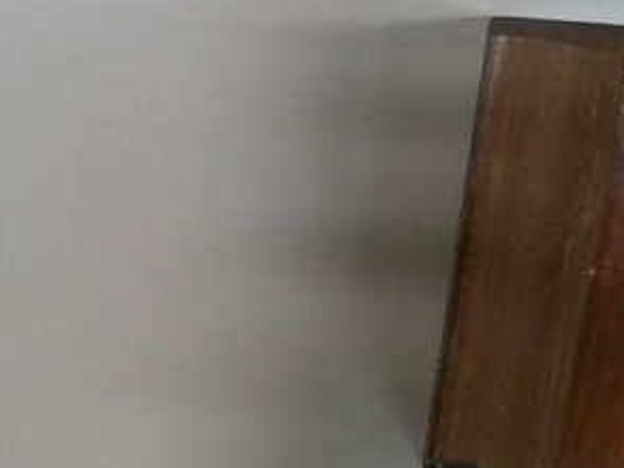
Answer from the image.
### distance camera the surface at <7, 372>
0.614m.

### Is the surface at <338, 80> more distant from the camera than 0.8m?
No.

### distance from camera to the surface at <501, 251>?
0.535m.

### Depth reading at the surface at <498, 103>?
0.561m.

### What is the Euclidean distance between the surface at <199, 281> and the surface at <210, 278>?
0.008m.

